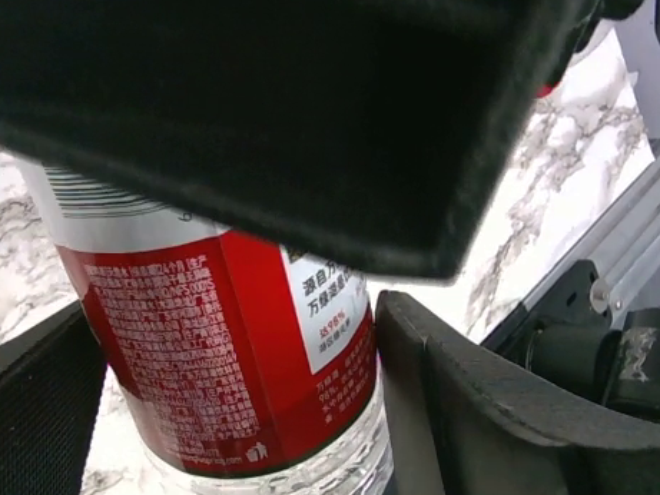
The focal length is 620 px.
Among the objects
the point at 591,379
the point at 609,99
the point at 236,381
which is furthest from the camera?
the point at 609,99

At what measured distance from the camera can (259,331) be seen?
109 millimetres

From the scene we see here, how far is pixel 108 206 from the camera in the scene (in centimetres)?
9.4

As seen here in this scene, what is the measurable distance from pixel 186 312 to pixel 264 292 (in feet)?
0.044

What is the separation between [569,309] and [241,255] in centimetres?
48.4

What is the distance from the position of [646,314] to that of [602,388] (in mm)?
59

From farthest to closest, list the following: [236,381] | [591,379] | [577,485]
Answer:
[591,379]
[236,381]
[577,485]

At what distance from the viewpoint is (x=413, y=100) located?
0.181 feet

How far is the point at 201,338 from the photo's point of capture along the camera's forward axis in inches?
4.18

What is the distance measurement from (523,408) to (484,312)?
0.411 m

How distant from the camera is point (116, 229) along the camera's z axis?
0.096 metres

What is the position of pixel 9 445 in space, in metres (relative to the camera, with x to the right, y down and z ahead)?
(-0.045, 0.028, 0.084)

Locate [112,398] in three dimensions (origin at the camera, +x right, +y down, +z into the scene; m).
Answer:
(-0.110, 0.076, 0.307)

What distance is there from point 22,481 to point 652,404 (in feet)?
1.299

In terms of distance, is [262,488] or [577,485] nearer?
[577,485]

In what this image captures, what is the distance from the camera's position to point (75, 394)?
0.115 metres

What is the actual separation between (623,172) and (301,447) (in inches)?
22.17

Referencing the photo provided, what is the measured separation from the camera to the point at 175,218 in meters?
0.095

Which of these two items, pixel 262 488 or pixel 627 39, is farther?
pixel 627 39

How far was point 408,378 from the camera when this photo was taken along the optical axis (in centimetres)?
11.6

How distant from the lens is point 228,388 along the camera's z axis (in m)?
0.112

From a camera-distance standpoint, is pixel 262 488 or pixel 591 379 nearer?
pixel 262 488

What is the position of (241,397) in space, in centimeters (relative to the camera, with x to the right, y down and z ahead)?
(-1.6, 2.7, 11.3)
